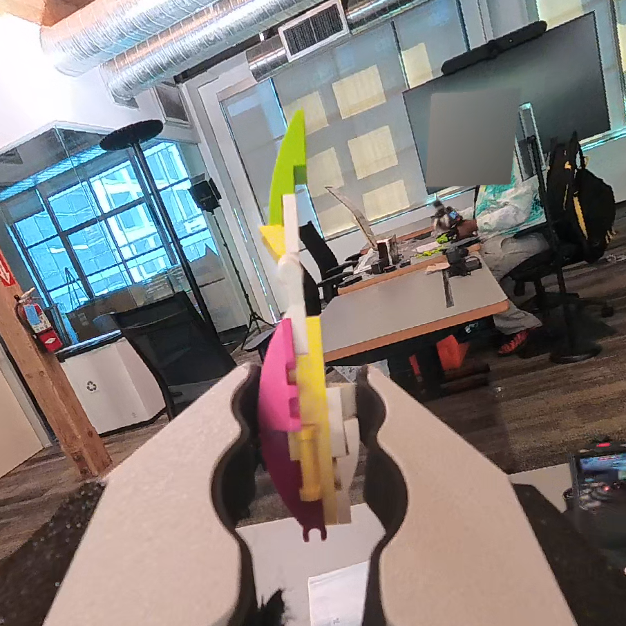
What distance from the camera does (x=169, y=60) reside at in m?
5.467

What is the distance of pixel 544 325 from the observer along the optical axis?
3346mm

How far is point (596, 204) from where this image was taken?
320.5 cm

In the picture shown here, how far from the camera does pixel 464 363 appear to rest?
3.293m

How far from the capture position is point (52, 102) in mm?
4772

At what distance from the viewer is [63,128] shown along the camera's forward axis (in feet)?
16.175

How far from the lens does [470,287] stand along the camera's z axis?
81.68 inches
